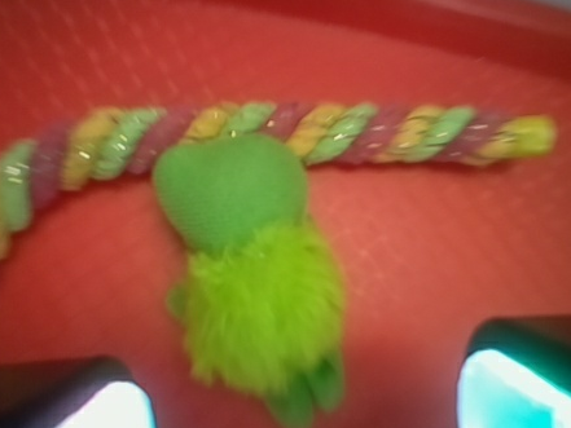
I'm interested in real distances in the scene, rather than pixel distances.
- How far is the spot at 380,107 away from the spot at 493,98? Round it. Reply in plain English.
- The vector from the spot at 380,107 to the spot at 493,98 has a length of 2 in.
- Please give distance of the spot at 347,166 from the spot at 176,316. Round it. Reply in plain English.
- The spot at 347,166 and the spot at 176,316 are 3 in apart.
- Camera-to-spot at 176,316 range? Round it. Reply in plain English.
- The spot at 176,316 is at a depth of 5 in.
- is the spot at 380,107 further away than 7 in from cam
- Nope.
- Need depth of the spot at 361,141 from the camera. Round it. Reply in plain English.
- The camera is separated from the spot at 361,141 by 5 in.
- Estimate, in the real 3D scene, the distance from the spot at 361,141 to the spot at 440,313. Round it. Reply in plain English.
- The segment joining the spot at 361,141 and the spot at 440,313 has a length of 2 in.
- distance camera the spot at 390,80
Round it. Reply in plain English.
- The depth of the spot at 390,80 is 6 in.
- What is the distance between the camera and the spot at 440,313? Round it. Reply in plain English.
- The camera's distance to the spot at 440,313 comes out to 5 in.
